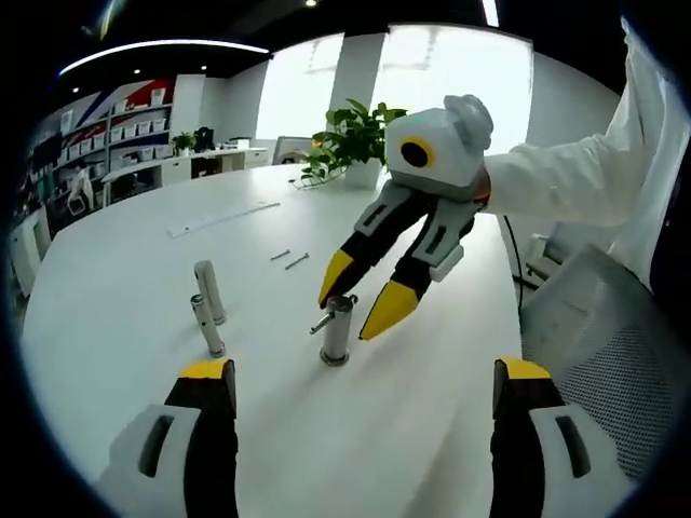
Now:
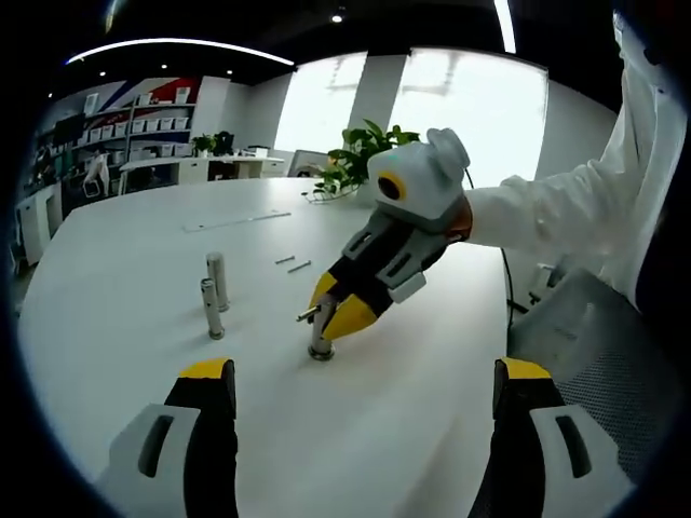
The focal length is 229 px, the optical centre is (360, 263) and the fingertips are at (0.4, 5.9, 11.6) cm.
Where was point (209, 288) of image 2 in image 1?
[201, 306]
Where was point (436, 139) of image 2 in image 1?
[458, 105]
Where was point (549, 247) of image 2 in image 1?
[559, 215]
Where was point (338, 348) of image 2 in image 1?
[352, 349]
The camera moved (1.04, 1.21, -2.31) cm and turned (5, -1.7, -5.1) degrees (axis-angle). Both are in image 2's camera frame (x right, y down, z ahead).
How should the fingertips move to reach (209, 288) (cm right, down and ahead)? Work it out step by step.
Same point in image 1: (201, 306)
Lens distortion: large, but it mostly cancels out here
Corrected for the turn = (201, 306) rotated by (-5, 1.7, 5.1) degrees = (204, 312)
Shift in y = 312 - 288 = 24 px
Pixels from centre = 312 - 263 = 49 px
Depth = (focal length × move down - pixels from centre × move ahead) / shift = (229 × 1.21 - 49 × (-2.31)) / 24 = (277.09 - (-113.19)) / 24 = 390.28 / 24 = 16.3 cm
Right of the camera ≈ -12.9 cm
Down from the camera ≈ 2.1 cm
Offset = (right, down, depth) - fingertips = (-12.9, 2.1, 16.3) - (0.4, 5.9, 11.6) = (-13.3, -3.8, 4.7) cm
Between the fingers? no
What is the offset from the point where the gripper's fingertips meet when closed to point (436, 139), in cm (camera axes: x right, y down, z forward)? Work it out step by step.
Same point in image 1: (458, 105)
Lens distortion: too large to triangulate
Depth ≈ 15.3 cm
Right of the camera ≈ 5.9 cm
Down from the camera ≈ -9.7 cm
Offset = (right, down, depth) - fingertips = (5.9, -9.7, 15.3) - (0.4, 5.9, 11.6) = (5.5, -15.6, 3.7) cm
Between the fingers? no
